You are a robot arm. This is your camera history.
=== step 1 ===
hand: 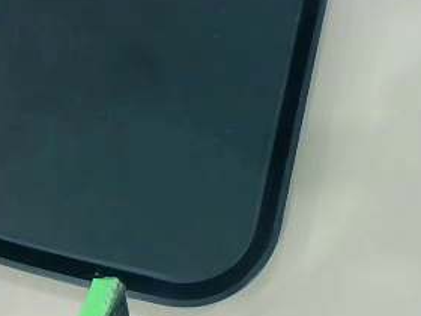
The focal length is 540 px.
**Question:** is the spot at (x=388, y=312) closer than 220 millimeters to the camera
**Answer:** no

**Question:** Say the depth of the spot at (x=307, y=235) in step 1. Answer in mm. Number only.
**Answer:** 344

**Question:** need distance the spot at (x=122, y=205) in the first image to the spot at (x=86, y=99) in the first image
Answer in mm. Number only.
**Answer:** 73

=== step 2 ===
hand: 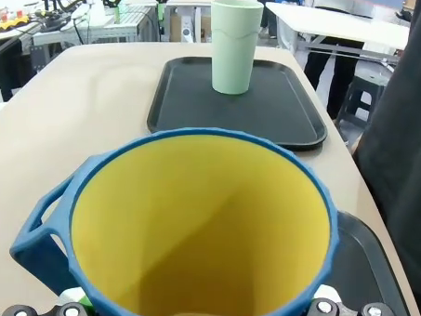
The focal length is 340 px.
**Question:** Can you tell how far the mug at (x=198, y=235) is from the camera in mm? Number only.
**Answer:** 151

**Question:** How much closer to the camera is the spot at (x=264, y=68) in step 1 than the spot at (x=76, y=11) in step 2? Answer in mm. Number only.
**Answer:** 1252

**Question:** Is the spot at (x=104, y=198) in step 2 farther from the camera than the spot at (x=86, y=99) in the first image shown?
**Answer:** no

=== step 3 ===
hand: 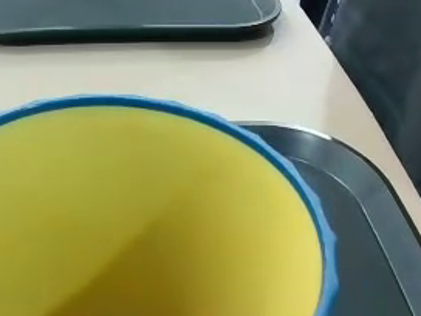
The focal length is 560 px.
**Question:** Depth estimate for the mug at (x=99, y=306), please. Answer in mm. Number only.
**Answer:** 154

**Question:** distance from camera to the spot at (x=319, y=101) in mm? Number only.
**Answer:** 361

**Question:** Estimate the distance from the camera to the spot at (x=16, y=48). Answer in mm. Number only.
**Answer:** 380

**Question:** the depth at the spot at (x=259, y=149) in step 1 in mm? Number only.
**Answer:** 347

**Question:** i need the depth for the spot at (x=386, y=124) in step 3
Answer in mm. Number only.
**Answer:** 363

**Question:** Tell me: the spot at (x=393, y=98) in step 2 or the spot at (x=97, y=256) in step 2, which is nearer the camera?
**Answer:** spot at (x=97, y=256) in step 2

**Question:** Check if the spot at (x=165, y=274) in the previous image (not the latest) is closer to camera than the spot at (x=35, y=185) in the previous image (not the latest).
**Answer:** yes

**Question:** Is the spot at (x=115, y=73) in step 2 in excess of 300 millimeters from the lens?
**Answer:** yes

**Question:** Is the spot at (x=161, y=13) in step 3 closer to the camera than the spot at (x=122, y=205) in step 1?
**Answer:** no

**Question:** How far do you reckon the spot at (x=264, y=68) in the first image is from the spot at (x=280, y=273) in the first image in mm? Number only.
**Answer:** 134

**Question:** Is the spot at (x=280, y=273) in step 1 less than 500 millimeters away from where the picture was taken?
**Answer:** yes

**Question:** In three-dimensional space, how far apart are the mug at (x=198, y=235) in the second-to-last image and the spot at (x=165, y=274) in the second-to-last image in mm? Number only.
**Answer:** 28

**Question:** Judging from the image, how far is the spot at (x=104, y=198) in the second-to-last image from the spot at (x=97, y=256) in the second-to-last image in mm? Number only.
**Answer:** 21

